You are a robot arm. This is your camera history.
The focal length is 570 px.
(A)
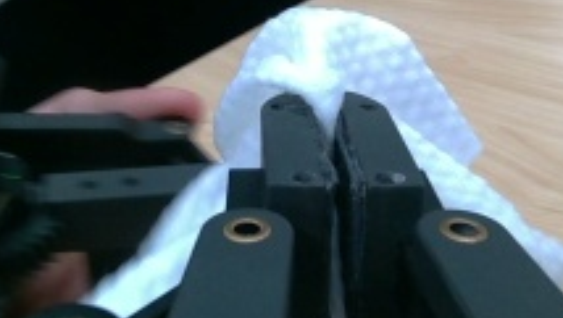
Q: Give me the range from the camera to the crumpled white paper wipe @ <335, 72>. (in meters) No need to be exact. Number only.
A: 0.11
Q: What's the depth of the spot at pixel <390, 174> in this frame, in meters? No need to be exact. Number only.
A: 0.08
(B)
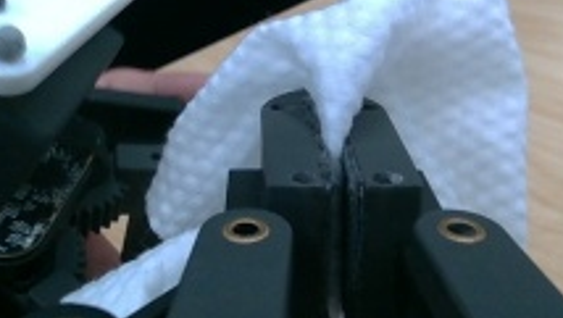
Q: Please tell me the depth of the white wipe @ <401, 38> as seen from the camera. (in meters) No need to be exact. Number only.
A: 0.10
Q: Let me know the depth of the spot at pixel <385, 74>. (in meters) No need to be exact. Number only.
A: 0.10
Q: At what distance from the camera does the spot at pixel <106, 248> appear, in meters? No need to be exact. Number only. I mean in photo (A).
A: 0.15
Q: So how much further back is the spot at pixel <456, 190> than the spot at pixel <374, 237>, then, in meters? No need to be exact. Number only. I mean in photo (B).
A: 0.04
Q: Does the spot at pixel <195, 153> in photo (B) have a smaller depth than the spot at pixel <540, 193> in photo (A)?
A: yes
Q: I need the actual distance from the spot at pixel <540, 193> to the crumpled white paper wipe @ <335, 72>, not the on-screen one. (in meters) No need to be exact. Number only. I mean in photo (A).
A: 0.23
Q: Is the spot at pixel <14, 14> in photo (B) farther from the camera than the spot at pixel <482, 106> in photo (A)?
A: no
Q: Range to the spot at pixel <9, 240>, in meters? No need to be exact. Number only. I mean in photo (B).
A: 0.12
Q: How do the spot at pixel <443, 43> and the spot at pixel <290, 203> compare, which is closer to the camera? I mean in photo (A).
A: spot at pixel <290, 203>
